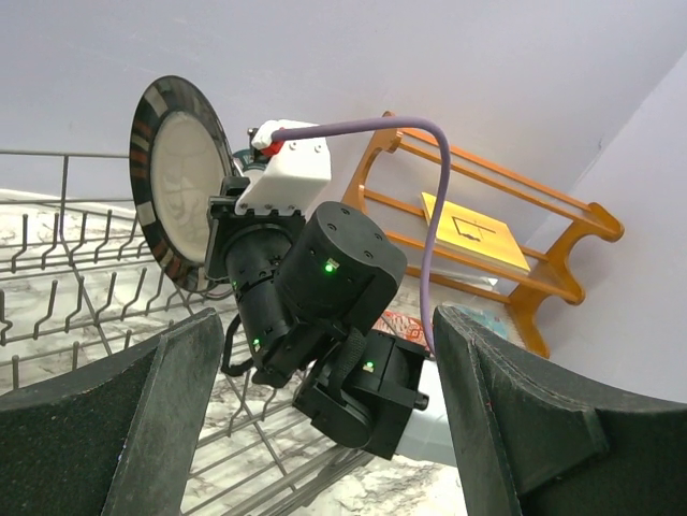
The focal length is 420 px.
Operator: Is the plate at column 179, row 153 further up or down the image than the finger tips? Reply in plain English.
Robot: The plate at column 179, row 153 is further up in the image.
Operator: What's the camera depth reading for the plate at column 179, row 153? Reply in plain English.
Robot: It's 45.2 cm away.
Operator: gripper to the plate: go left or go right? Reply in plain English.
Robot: Left, as far as I can tell.
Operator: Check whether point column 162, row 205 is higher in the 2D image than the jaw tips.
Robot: Yes.
